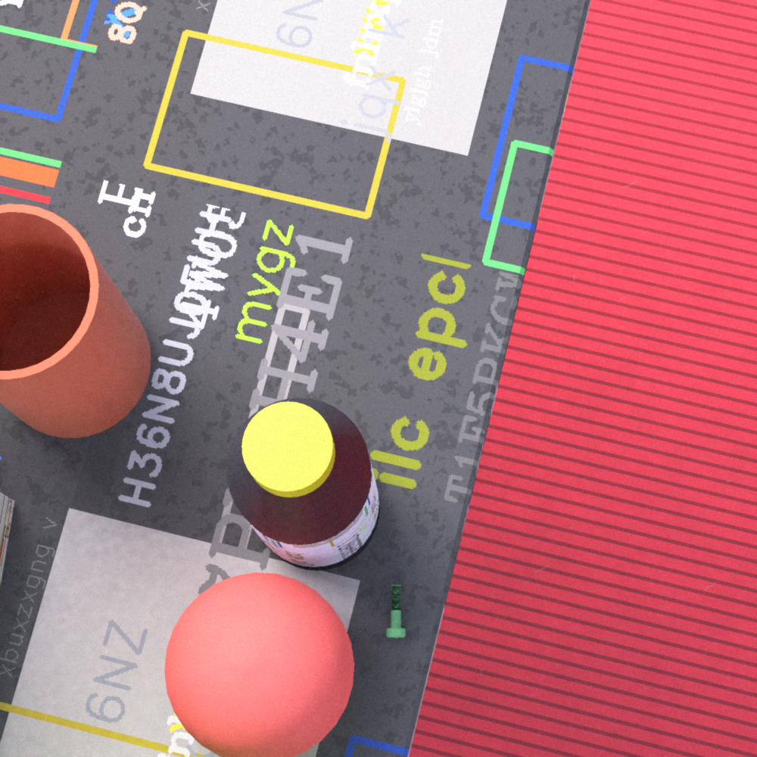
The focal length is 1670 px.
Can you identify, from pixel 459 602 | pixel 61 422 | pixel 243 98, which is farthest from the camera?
pixel 459 602

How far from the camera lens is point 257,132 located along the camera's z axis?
72.5 cm

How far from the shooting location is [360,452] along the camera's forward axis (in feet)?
1.926

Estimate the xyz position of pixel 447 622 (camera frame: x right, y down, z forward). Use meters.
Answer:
(0.065, 0.232, 1.587)

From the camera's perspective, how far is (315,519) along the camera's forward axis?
57.8 cm

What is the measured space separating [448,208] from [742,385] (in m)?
0.973

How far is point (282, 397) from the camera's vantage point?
69.8 centimetres

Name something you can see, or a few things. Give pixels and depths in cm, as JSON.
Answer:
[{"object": "bolt", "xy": [396, 615], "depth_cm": 67.0}, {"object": "ball", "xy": [259, 667], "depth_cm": 60.2}]

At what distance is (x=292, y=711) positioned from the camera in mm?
606

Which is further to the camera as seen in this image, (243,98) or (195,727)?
(243,98)

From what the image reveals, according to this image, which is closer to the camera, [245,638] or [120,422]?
[245,638]

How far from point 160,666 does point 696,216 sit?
1108mm

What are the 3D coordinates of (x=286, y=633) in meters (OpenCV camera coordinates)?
(-0.033, 0.093, 0.608)

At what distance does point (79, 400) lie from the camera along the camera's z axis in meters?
0.644

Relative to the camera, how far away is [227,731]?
60.8 cm

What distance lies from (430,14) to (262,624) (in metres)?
0.287

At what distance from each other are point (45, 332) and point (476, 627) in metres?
0.947

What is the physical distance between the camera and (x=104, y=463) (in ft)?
2.278
